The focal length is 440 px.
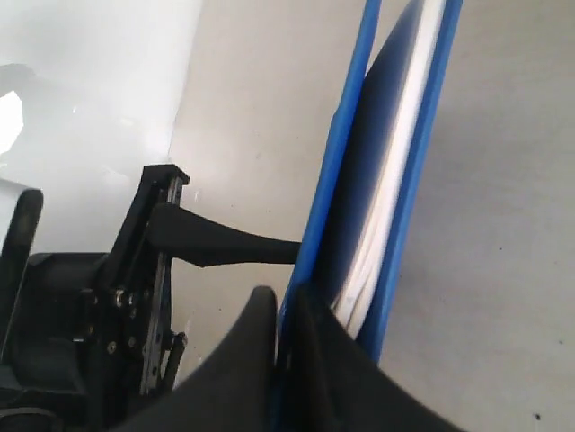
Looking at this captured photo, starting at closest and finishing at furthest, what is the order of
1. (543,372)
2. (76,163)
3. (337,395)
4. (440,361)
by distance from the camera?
(337,395)
(543,372)
(440,361)
(76,163)

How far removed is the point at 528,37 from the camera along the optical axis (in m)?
0.203

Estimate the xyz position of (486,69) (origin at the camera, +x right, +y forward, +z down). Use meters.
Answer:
(0.099, 0.222, -0.063)

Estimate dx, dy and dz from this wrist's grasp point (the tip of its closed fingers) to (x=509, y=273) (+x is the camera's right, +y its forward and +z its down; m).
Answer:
(0.093, 0.065, 0.000)

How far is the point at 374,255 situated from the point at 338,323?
0.018 m

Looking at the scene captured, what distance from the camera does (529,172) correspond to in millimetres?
188

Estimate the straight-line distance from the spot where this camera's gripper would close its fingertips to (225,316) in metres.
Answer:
0.363

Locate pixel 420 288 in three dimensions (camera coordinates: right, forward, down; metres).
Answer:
(0.069, 0.228, 0.047)

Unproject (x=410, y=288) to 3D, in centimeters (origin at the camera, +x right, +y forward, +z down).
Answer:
(6.5, 23.5, 4.9)

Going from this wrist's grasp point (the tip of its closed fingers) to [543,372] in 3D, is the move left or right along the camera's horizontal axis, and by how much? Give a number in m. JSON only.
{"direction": "right", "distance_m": 0.095}

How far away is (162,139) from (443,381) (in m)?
0.791

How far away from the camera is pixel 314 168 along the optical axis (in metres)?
0.361

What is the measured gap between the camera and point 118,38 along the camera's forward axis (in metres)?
0.831

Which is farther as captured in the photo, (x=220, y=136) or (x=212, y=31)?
(x=212, y=31)

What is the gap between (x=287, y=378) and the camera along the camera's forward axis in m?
0.106

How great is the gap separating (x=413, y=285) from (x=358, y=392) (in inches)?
6.81

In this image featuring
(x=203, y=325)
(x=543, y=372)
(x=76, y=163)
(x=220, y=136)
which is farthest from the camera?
(x=76, y=163)

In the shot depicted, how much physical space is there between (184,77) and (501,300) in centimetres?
82.9

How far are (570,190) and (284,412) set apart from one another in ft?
0.452

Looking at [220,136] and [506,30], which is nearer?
[506,30]

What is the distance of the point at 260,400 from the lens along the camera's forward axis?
0.067 m

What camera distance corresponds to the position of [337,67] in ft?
1.197

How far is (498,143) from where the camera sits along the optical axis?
20.5cm

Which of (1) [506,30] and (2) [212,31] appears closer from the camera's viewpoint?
(1) [506,30]

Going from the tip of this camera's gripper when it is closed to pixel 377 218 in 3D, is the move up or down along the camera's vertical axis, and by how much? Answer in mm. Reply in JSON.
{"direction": "up", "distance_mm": 27}

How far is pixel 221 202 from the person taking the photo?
0.561 m

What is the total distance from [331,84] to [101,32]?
61.8 cm
